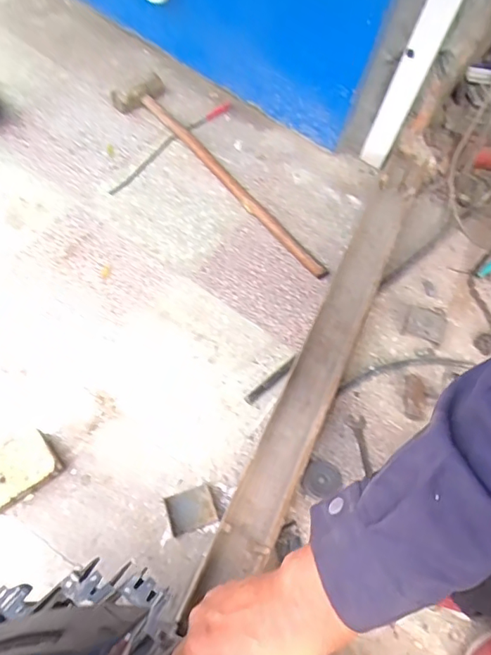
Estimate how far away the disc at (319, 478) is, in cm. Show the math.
Endpoints: (300, 482), (342, 482)
Physical size: about 9.6 cm
Apparent size = 342 - 300 = 42 px
Focal length: about 510 px
Distance = focal length * physical size / apparent size = 510 * 9.6 / 42 = 116.6 cm
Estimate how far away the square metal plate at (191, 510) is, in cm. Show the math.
Endpoints: (167, 517), (215, 500)
Physical size: about 11.1 cm
Apparent size = sqrt((215 - 167)^2 + (517 - 500)^2) = 51 px
Distance = focal length * physical size / apparent size = 510 * 11.1 / 51 = 111.0 cm
